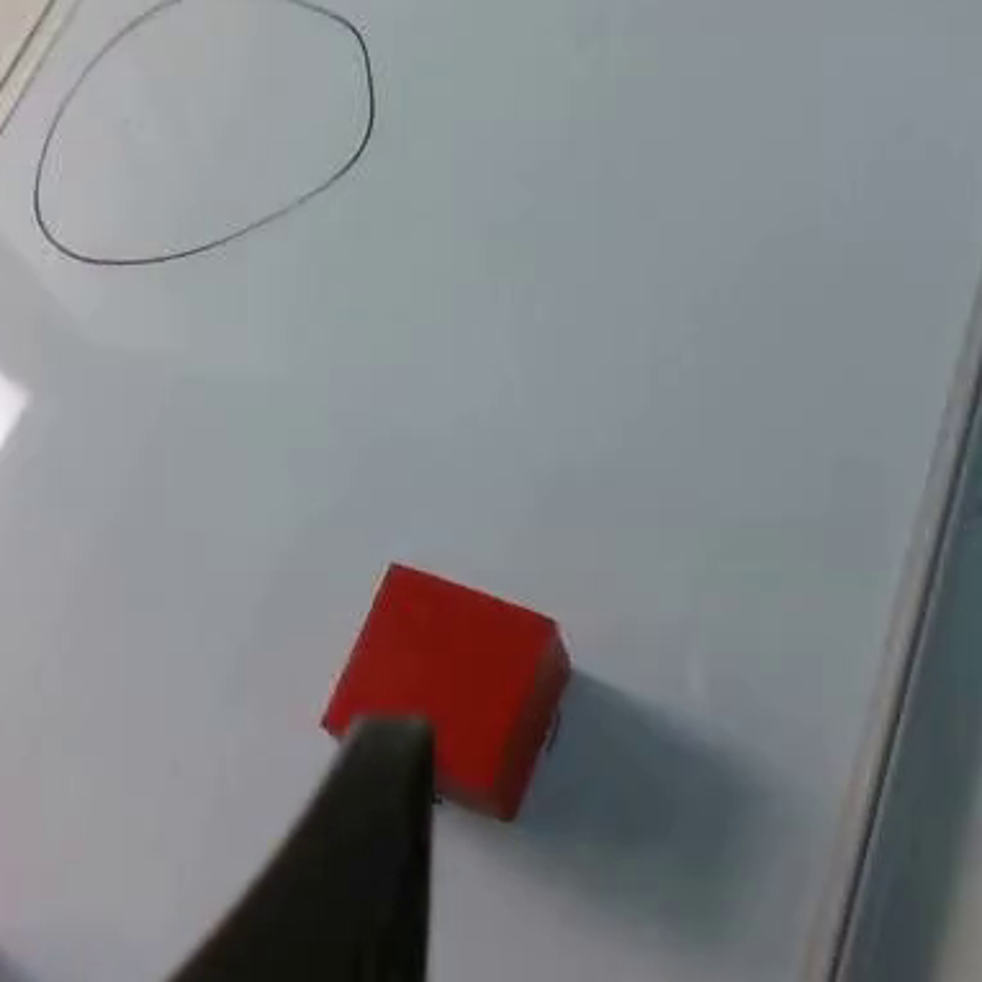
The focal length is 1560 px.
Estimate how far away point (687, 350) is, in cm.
50.3
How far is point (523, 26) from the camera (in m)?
0.574
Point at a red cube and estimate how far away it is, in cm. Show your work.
Location: (451, 654)
Opposite edges: (352, 649), (548, 727)
Span in the image = √((548 - 352)² + (727 - 649)²) = 211 px
True span ≈ 6.0 cm
Distance from the camera = focal length · true span / span in the image = 1560 · 6.0 / 211 = 44.4 cm
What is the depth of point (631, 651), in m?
0.463
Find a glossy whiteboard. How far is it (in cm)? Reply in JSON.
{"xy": [535, 248], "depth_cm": 53.0}
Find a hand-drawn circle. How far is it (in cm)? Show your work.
Location: (222, 109)
Opposite edges: (43, 145), (372, 103)
Span in the image = √((372 - 43)² + (145 - 103)²) = 332 px
True span ≈ 12.7 cm
Distance from the camera = focal length · true span / span in the image = 1560 · 12.7 / 332 = 59.7 cm
